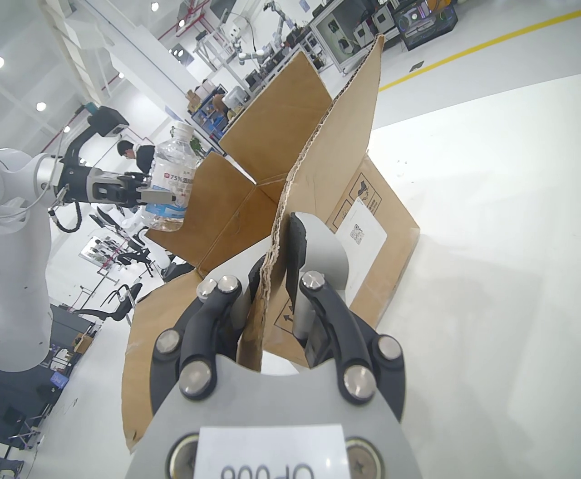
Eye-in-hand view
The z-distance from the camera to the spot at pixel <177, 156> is 33.8 centimetres.
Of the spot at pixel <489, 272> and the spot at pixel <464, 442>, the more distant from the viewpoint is the spot at pixel <489, 272>.
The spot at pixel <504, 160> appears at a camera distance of 28.9 centimetres.
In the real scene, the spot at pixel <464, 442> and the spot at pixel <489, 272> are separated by 17.5 centimetres, point to point.
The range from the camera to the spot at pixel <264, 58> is 487.4 centimetres.
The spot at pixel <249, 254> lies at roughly 10.6 centimetres from the camera.
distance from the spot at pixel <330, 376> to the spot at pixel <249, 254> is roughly 6.3 centimetres
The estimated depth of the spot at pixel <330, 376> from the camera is 6.0 centimetres.
